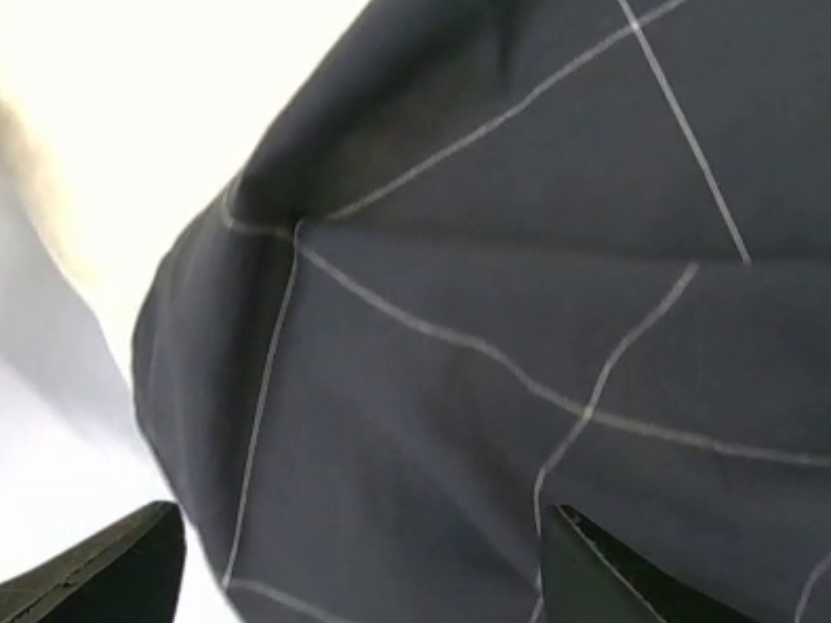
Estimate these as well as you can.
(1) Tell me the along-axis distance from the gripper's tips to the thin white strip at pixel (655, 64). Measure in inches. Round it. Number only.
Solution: 3
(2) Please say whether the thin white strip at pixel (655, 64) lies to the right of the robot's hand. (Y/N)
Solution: Y
